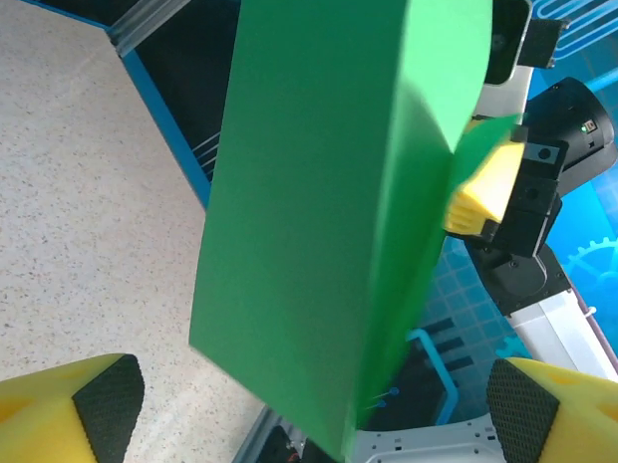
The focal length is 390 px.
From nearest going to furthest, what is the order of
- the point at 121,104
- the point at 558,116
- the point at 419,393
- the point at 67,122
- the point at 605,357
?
1. the point at 558,116
2. the point at 605,357
3. the point at 67,122
4. the point at 121,104
5. the point at 419,393

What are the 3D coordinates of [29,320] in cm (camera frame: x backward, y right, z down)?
(-37.4, -27.2, 8.6)

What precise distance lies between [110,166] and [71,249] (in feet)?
0.530

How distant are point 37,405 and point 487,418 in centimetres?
48.7

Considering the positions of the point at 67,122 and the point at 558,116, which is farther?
the point at 67,122

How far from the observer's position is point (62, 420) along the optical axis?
65 millimetres

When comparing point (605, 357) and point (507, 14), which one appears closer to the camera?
point (507, 14)

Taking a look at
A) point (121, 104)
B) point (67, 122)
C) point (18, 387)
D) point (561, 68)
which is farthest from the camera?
point (121, 104)

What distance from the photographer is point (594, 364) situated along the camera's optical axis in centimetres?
34.1

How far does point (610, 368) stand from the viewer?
0.347 meters

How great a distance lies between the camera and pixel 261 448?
56.7 centimetres

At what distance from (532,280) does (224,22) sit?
2.251 ft

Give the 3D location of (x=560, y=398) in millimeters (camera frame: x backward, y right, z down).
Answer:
(-67, 44, 29)

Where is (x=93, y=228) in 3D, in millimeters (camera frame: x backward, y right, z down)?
(-486, -272, -4)

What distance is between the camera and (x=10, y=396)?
0.069 metres

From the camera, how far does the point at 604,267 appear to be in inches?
24.24

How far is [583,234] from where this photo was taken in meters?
0.614

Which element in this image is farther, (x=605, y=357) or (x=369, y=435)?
(x=369, y=435)

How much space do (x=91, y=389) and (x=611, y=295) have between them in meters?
0.768

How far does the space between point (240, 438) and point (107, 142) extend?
1.553ft

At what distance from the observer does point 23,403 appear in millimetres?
69

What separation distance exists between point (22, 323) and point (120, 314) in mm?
109

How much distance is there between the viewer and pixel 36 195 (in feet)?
1.433
